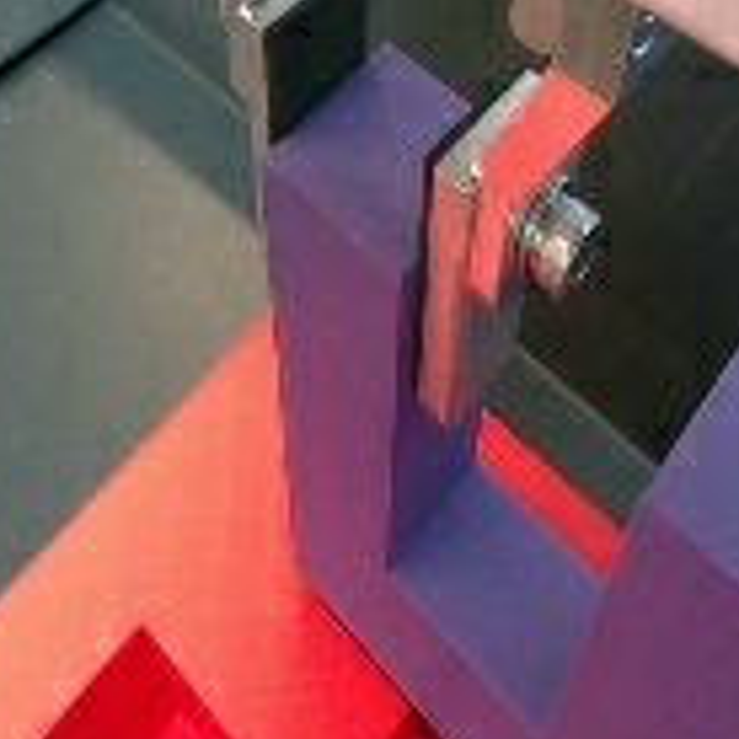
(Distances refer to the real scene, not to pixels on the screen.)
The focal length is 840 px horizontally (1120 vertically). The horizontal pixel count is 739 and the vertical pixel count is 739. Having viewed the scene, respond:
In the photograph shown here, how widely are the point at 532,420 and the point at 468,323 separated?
0.174 metres

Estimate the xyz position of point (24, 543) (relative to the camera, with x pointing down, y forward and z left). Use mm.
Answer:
(45, 280, 119)

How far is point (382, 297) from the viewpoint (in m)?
0.131

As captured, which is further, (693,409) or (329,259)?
(693,409)

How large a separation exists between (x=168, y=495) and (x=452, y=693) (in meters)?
0.091

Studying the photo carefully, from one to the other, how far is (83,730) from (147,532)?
42 mm

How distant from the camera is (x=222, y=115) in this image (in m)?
0.381

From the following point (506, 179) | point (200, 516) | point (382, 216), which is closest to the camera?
point (506, 179)

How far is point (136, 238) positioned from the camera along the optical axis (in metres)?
0.346

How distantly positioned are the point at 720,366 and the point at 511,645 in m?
0.129

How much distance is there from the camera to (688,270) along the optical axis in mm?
259

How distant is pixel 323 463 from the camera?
173 millimetres

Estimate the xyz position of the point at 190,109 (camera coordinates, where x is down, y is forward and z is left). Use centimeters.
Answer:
(-8.8, 38.4, 8.1)

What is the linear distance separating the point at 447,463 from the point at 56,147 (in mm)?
267

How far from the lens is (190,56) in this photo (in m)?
0.393

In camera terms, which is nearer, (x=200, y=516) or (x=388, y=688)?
(x=388, y=688)

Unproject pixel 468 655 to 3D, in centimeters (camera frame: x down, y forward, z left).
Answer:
(4.5, 17.1, -2.0)

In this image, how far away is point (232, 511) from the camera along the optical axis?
223 millimetres

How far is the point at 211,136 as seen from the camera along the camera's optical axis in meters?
0.375

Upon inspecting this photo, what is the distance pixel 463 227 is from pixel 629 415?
0.631ft

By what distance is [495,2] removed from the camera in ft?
0.875

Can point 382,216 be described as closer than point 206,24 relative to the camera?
Yes

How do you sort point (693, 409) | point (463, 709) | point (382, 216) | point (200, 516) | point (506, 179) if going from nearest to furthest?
point (506, 179) → point (382, 216) → point (463, 709) → point (200, 516) → point (693, 409)
